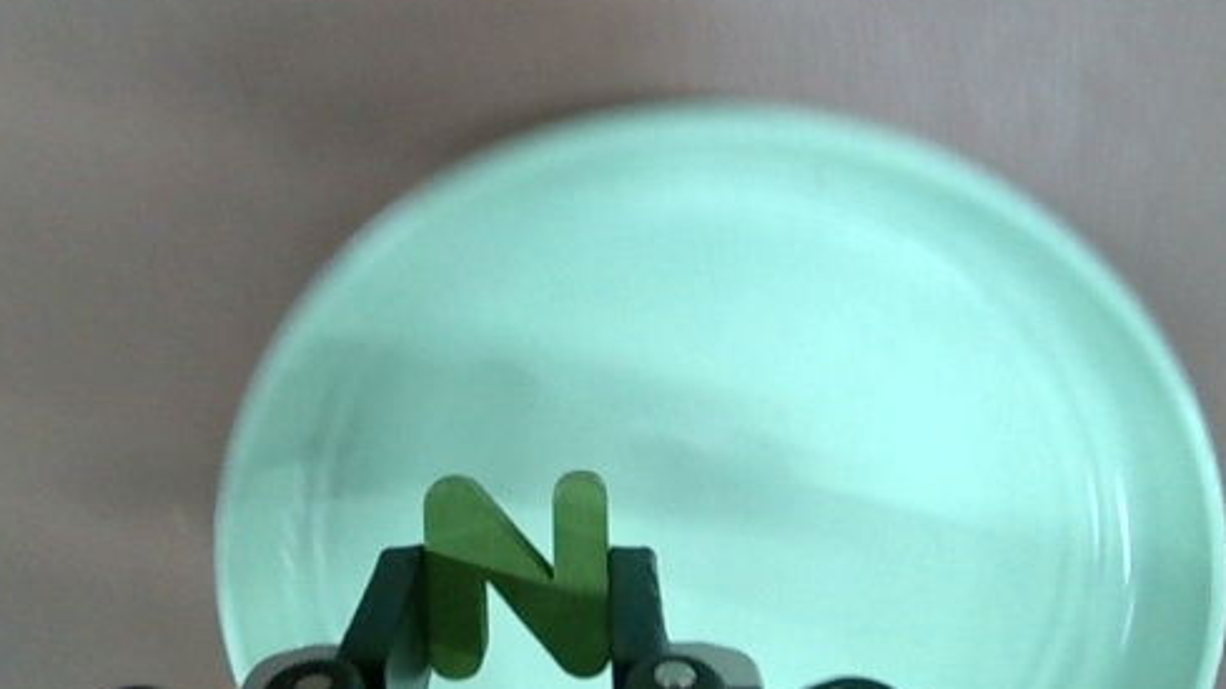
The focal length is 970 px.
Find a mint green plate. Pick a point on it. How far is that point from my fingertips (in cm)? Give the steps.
Where the fingertips would meet: at (516, 599), depth ≈ 16.4 cm
Mint green plate: at (893, 429), depth ≈ 20.1 cm
Forward = object depth - fingertip depth = 20.1 - 16.4 = 3.7 cm
Right of the fingertips ≈ 7.6 cm
Down from the fingertips ≈ -2.2 cm
Straight-line distance = sqrt(forward^2 + right^2 + down^2) = sqrt(3.7^2 + 7.6^2 + (-2.2)^2) = 8.7 cm
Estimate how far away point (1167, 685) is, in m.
0.191
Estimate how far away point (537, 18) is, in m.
0.193
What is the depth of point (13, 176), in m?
0.208
